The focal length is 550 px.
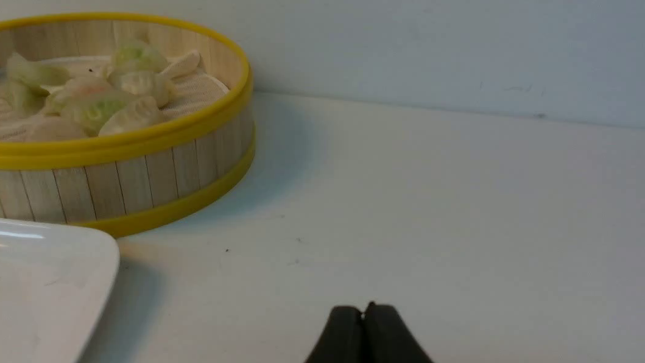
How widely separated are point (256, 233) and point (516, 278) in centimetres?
18.0

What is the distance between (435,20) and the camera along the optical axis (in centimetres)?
52.3

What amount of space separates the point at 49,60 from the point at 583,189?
1.631 feet

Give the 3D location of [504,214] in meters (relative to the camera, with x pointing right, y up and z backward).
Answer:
(0.140, -0.025, -0.421)

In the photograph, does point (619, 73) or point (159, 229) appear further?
point (619, 73)

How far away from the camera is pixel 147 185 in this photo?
0.373 metres

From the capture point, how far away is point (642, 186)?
0.464m

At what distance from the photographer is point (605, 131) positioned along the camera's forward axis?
548 millimetres

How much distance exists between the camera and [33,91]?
0.469m

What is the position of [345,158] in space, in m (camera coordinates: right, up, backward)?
(0.020, 0.020, -0.482)

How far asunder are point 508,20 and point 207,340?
392 mm

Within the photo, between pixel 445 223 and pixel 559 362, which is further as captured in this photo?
pixel 445 223

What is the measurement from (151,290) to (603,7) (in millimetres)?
446

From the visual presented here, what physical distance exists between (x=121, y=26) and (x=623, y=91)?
0.489m

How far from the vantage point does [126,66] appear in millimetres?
521

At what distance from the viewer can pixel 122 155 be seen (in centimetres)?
35.3

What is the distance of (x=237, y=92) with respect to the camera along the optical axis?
0.415 metres

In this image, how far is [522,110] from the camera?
561 mm

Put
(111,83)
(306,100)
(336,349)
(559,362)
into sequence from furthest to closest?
(306,100), (111,83), (559,362), (336,349)

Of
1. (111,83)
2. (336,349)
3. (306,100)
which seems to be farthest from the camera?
(306,100)

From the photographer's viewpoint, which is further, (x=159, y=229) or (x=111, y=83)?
(x=111, y=83)

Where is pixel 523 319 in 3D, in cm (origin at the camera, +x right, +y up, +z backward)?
(12.2, -8.4, -33.0)

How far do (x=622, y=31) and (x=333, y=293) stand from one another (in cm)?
37.3
